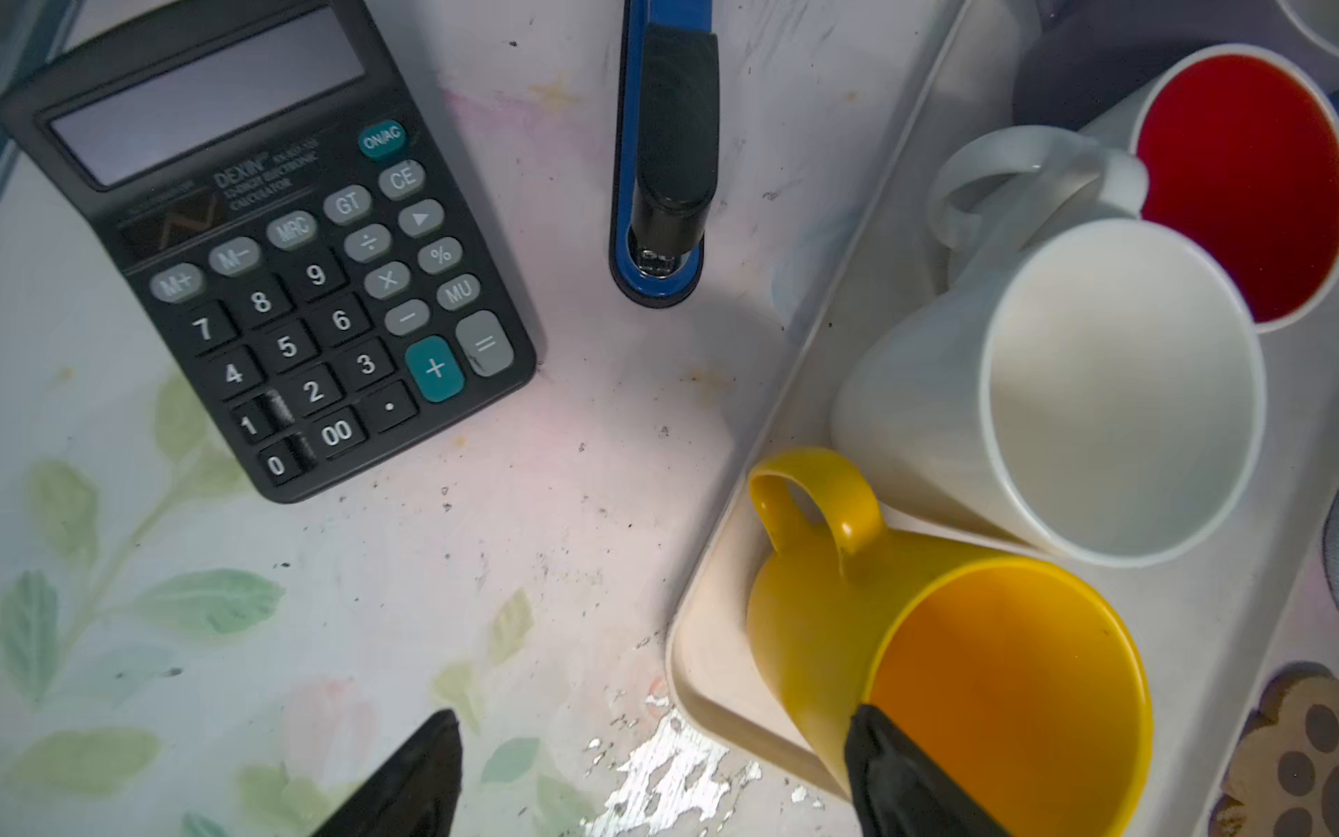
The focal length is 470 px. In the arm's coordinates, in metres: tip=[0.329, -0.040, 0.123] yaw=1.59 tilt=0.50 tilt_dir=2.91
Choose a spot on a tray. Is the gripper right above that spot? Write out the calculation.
Tray: pixel (1201, 608)
Spot straight below the gripper: (612, 585)
Offset right in the picture ≈ 0.299 m
Offset up in the picture ≈ -0.019 m
Picture right, in the arm's axes = (cos(yaw), sin(yaw)) = (cos(1.59), sin(1.59)) = (-0.019, 1.000)
Picture up, in the arm's axes = (-sin(yaw), cos(yaw)) = (-1.000, -0.019)
Move = offset right × picture right + offset up × picture up = 0.299 × (-0.019, 1.000) + (-0.019) × (-1.000, -0.019) = (0.013, 0.299) m
New position = tip + move = (0.329, -0.040) + (0.013, 0.299) = (0.342, 0.259) m
Distance to move = √(0.013² + 0.299²) = 0.299 m
Lined up (within 0.02 m)? 0.299 ≥ 0.02, so no
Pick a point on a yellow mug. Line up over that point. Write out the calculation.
Yellow mug: pixel (1057, 757)
Spot straight below the gripper: (612, 585)
Offset right in the picture ≈ 0.121 m
Offset up in the picture ≈ -0.029 m
Picture right, in the arm's axes = (cos(yaw), sin(yaw)) = (cos(1.59), sin(1.59)) = (-0.019, 1.000)
Picture up, in the arm's axes = (-sin(yaw), cos(yaw)) = (-1.000, -0.019)
Move = offset right × picture right + offset up × picture up = 0.121 × (-0.019, 1.000) + (-0.029) × (-1.000, -0.019) = (0.027, 0.122) m
New position = tip + move = (0.329, -0.040) + (0.027, 0.122) = (0.356, 0.082) m
Distance to move = √(0.027² + 0.122²) = 0.125 m
Lined up before the move (within 0.02 m)? 0.125 ≥ 0.02, so no
